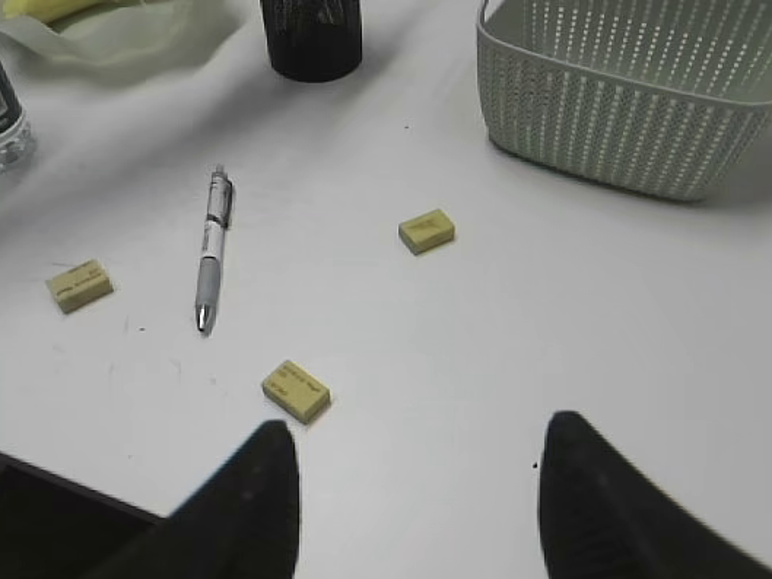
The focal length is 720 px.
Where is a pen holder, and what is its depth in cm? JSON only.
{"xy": [314, 35], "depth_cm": 55.2}
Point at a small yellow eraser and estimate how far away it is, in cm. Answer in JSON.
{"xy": [86, 283], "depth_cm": 42.5}
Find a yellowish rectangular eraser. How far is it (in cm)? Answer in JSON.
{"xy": [431, 229], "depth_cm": 46.0}
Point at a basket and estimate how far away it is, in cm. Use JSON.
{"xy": [645, 95], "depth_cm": 43.3}
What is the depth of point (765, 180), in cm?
51.5
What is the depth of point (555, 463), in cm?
11.0
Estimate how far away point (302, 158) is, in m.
0.52
